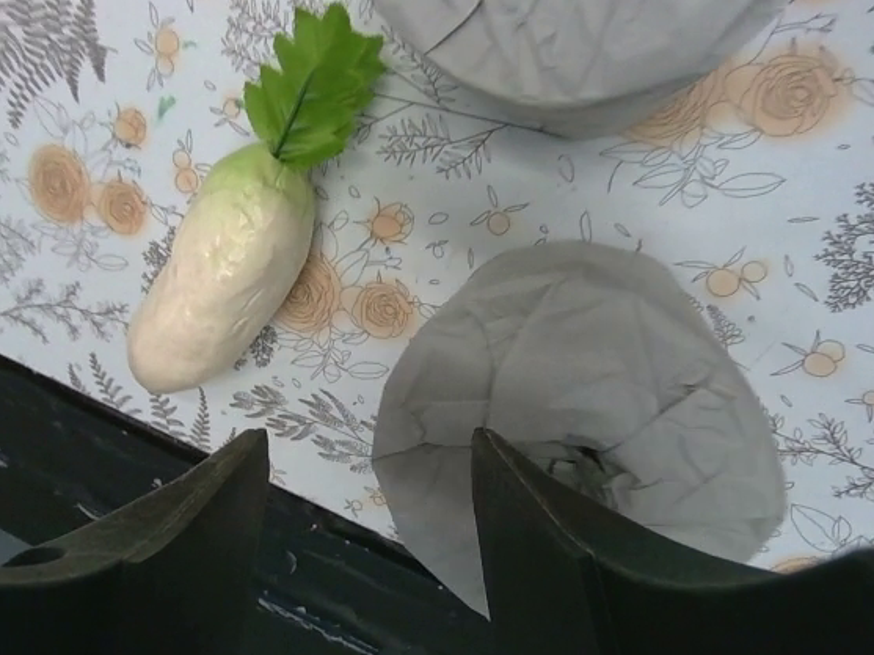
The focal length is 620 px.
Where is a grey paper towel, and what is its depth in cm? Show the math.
Position in the image: (570, 349)
Edges: (373, 457), (745, 381)
Size in pixels = √((745 - 373)² + (457 - 381)²) = 380 px
Physical size ≈ 9.6 cm
Distance = focal length · physical size / size in pixels = 620 · 9.6 / 380 = 15.7 cm
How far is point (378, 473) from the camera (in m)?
0.180
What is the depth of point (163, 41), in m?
0.280
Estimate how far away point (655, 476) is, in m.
0.152
